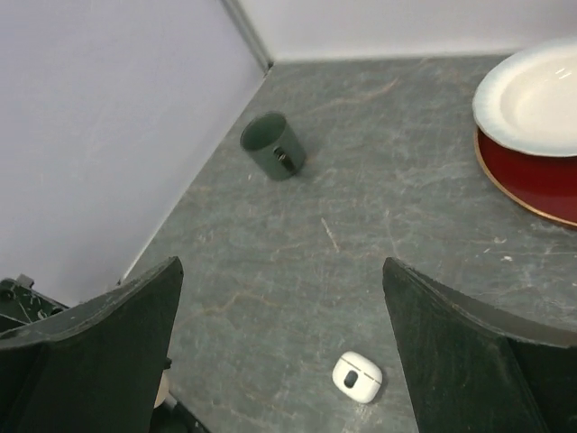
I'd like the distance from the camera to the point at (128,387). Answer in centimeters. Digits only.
9.9

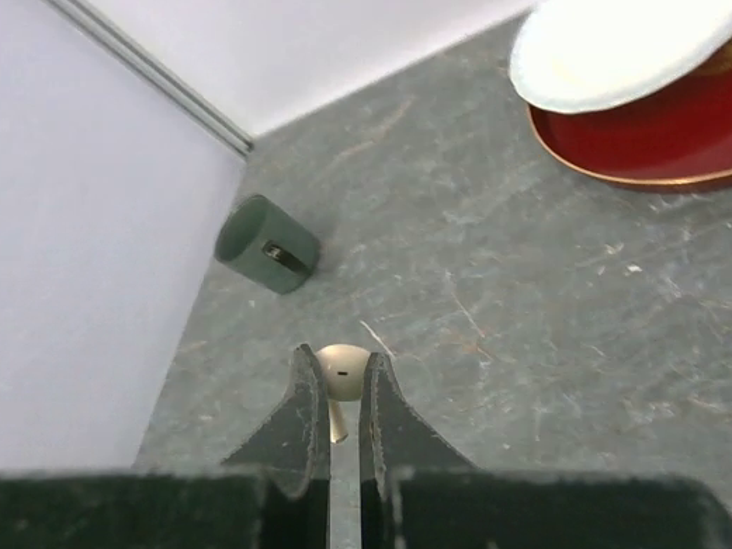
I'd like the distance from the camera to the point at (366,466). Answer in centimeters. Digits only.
7.6

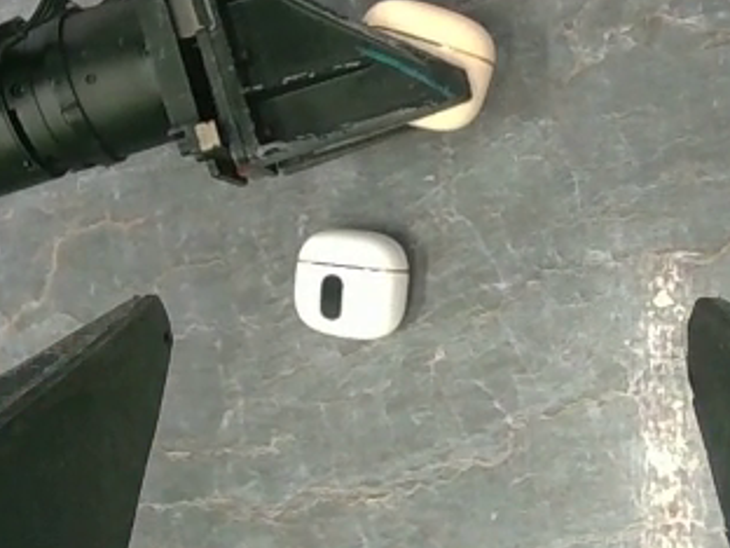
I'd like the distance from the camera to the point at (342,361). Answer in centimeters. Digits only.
41.2

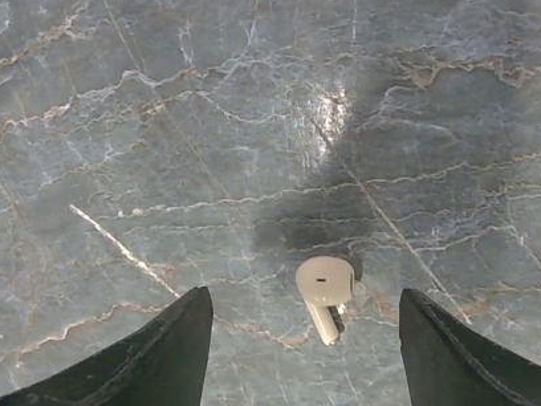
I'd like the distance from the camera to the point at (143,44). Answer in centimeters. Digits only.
16.6

